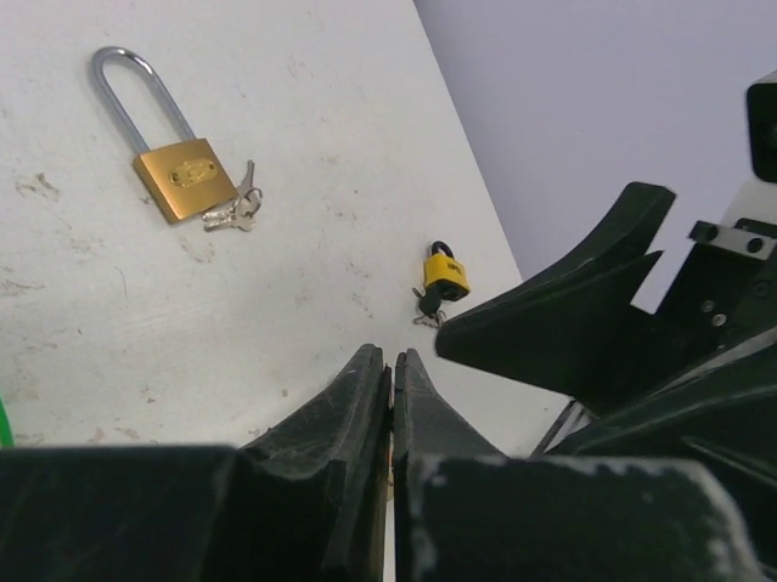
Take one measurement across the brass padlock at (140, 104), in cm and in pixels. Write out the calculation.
Physical size ≈ 11.8 cm
Edges: (105, 47), (204, 209)
Size in pixels = √((204 - 105)² + (209 - 47)²) = 190 px
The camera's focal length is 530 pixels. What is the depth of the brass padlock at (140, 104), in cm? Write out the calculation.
Distance = focal length × physical size / size in pixels = 530 × 11.8 / 190 = 32.9 cm
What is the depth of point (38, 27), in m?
0.301
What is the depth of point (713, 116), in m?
0.653
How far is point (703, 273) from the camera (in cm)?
21.6
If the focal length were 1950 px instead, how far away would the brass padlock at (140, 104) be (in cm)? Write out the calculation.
Distance = focal length × physical size / size in pixels = 1950 × 11.8 / 190 = 121.1 cm
